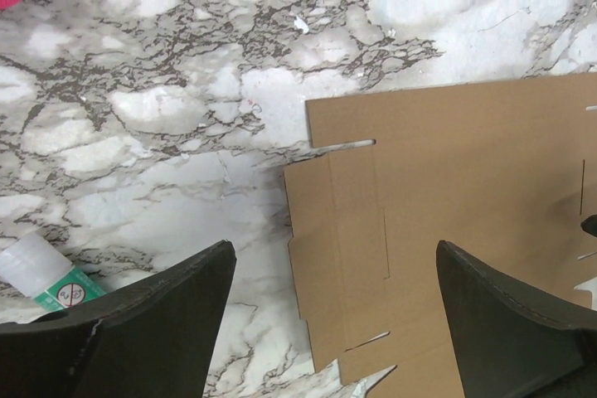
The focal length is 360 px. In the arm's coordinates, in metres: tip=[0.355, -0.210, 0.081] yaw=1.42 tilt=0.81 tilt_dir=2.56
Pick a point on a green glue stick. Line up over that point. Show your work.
Green glue stick: pixel (34, 269)
Spot straight below the gripper: (292, 220)
Error right in the picture: about -0.113 m
Error up in the picture: about -0.009 m
Picture right, in the arm's axes = (cos(yaw), sin(yaw)) = (cos(1.42), sin(1.42)) = (0.150, 0.989)
Picture up, in the arm's axes = (-sin(yaw), cos(yaw)) = (-0.989, 0.150)
Move = error right * picture right + error up * picture up = -0.113 * (0.150, 0.989) + (-0.009) * (-0.989, 0.150) = (-0.008, -0.113) m
Target = tip + move = (0.355, -0.210) + (-0.008, -0.113) = (0.347, -0.323) m
Distance to move = sqrt((-0.008)^2 + (-0.113)^2) = 0.113 m
Already lined up (within 0.02 m)? 0.113 >= 0.02, so no
